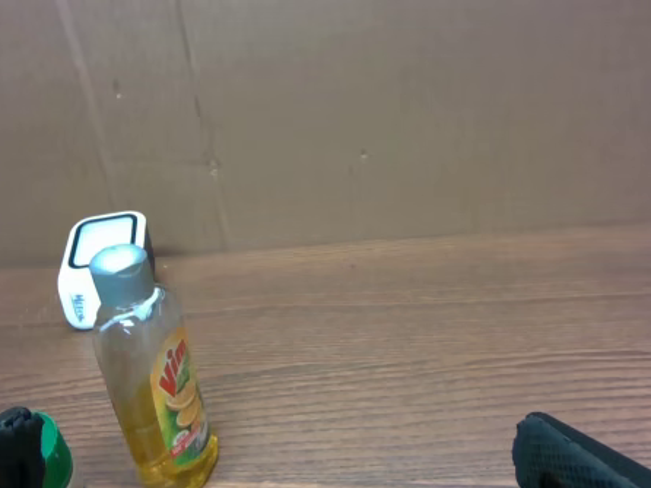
The correct sideways move for the gripper to line up with the label is to the left.
In the image, the sideways direction away from the bottle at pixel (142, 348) for the gripper is right.
